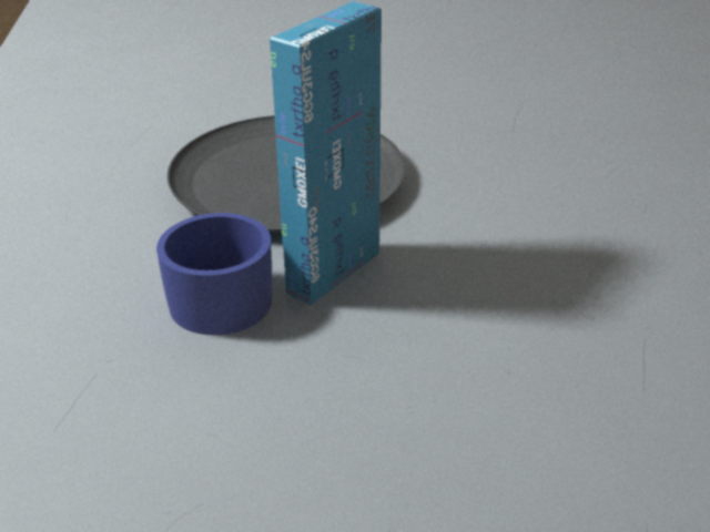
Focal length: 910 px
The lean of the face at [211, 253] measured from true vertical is 3 deg.
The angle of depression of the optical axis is 35 deg.
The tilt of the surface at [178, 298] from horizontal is 87 deg.
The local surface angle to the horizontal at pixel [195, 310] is 87 deg.
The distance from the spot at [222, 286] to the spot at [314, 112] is 0.09 metres.
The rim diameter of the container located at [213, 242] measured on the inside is 0.05 metres.
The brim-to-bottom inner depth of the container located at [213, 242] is 0.03 metres.
